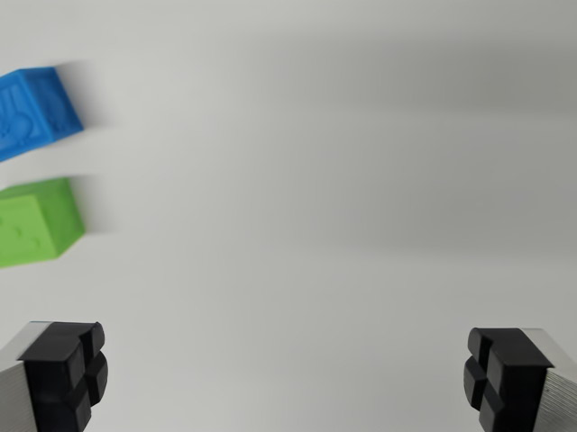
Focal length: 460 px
Input: Which sits further from the lens, the blue cube at (36,110) or the surface at (188,199)?
Output: The surface at (188,199)
Input: Tell me whether the surface at (420,389) is closer to the camera than the green cube at (36,222).
Output: No
Input: How much distance lies between the green cube at (36,222) and the surface at (188,199), point to point? (Unit: inches) No need to be exact.
Output: 5 in
Input: which one is more distant the surface at (471,68) or the surface at (458,291)
Output: The surface at (458,291)
Input: What's the depth of the surface at (66,80) in this frame? (Unit: inches) No need to be exact.
Output: 14 in
Input: distance from camera to the white bench at (325,180)? (Unit: inches) No need to be exact.
Output: 16 in
Input: How far away from the viewer does the surface at (556,234) sit? (Unit: inches) No need to be exact.
Output: 16 in
